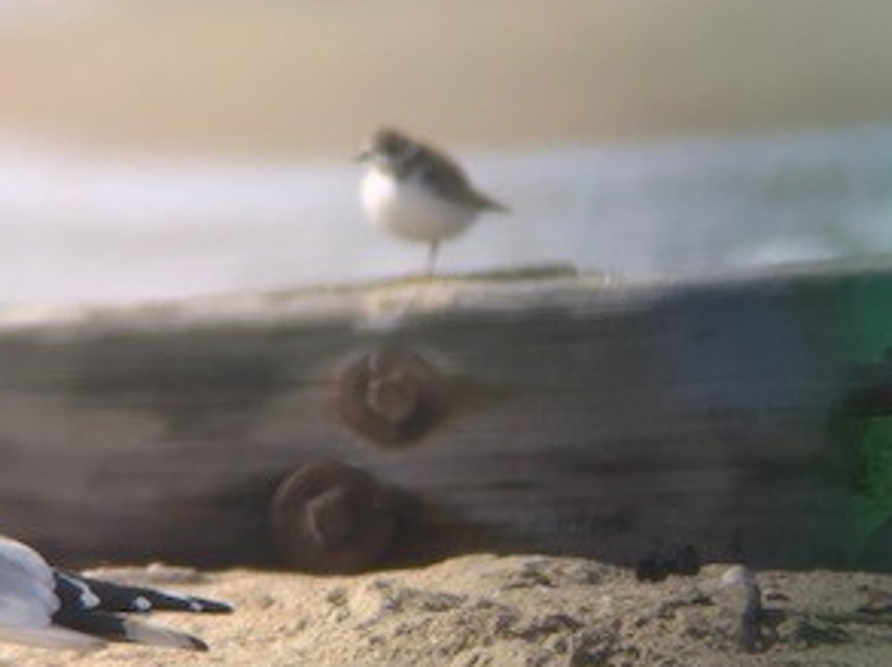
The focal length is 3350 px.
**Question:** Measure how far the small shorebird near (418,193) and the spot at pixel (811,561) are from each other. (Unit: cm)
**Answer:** 47

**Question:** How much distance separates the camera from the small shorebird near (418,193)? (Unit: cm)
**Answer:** 285

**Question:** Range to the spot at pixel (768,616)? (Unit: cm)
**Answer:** 290

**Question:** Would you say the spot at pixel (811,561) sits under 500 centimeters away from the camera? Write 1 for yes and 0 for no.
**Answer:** 1

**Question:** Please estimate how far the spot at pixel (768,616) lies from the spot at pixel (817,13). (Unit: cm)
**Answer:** 52

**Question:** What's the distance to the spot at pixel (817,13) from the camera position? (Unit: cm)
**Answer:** 285

